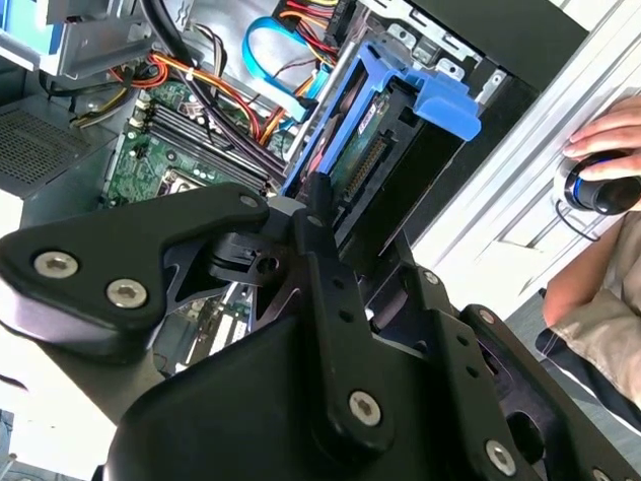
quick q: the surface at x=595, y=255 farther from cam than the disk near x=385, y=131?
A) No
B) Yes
B) Yes
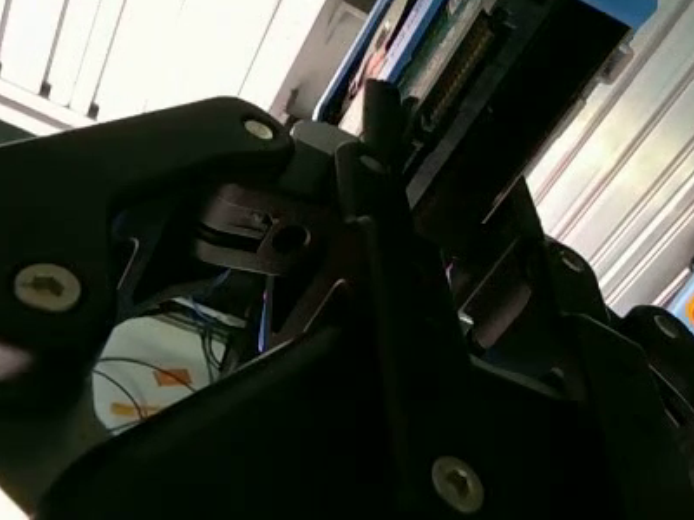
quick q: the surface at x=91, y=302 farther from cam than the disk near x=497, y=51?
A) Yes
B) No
B) No
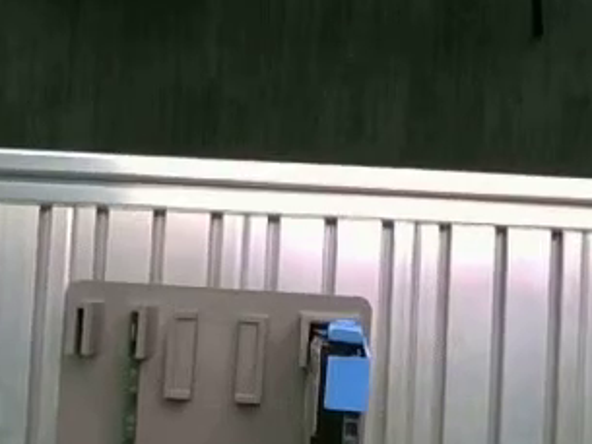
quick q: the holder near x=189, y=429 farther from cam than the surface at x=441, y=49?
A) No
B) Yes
A) No
